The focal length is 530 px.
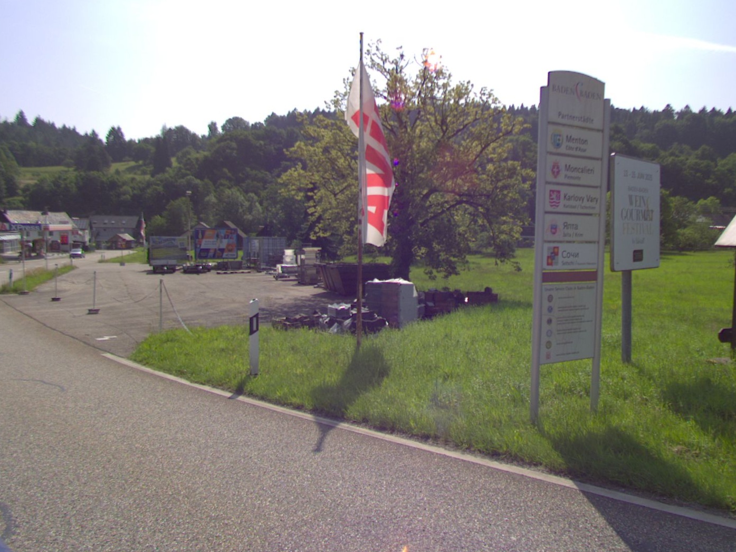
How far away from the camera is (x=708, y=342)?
9.31 meters

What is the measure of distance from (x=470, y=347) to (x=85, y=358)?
22.5 ft

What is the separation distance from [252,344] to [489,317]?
5555 mm

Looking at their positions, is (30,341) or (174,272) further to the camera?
(174,272)

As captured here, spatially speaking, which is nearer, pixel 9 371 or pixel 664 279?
pixel 9 371

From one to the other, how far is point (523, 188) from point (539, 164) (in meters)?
16.3

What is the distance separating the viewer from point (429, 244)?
20.7 m

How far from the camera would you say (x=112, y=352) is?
413 inches

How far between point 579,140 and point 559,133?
0.91ft

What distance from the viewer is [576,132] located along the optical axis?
4.93 meters

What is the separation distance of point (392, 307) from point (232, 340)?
354 centimetres

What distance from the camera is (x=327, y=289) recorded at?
2594 cm

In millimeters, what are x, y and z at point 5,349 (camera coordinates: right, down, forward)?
(-7185, 1399, 10789)

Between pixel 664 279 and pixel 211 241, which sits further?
pixel 211 241

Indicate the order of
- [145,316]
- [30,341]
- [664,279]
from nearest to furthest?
[30,341]
[145,316]
[664,279]

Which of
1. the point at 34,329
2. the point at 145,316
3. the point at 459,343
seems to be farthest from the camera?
the point at 145,316

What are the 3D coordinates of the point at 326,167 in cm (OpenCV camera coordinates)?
(-176, -452, 2260)

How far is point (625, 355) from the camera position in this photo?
800 cm

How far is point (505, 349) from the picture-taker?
8.51 metres

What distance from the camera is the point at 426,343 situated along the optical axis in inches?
370

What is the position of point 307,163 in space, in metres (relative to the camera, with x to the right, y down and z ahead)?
(-2.55, -4.68, 22.47)

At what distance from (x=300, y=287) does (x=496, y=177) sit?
517 inches

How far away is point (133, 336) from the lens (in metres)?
13.0
